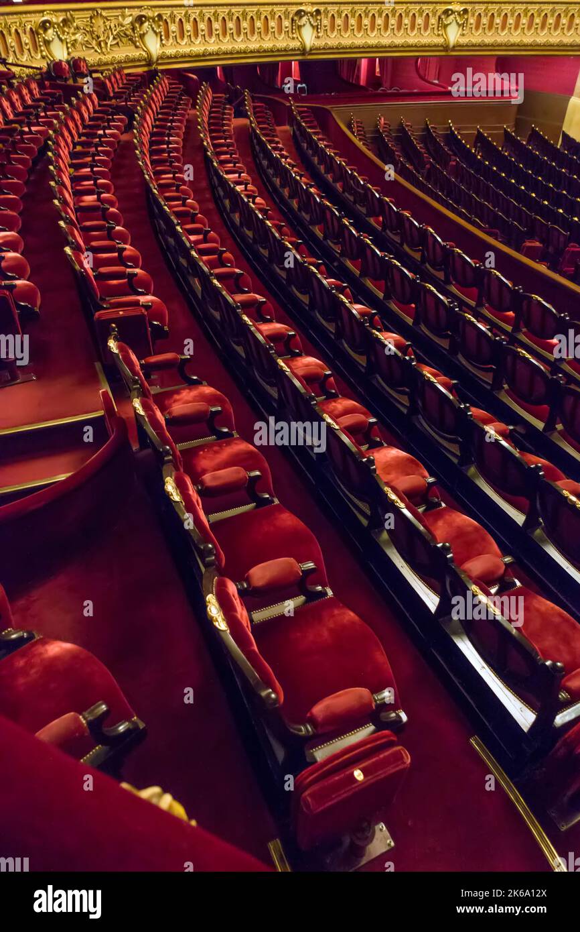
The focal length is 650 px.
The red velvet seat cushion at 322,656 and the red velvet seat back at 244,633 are 47.4 cm apart.
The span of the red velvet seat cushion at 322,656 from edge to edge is 46.8 cm.
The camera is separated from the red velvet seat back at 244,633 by 193.0 cm.
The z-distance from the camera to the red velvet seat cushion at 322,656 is 229.0 cm.
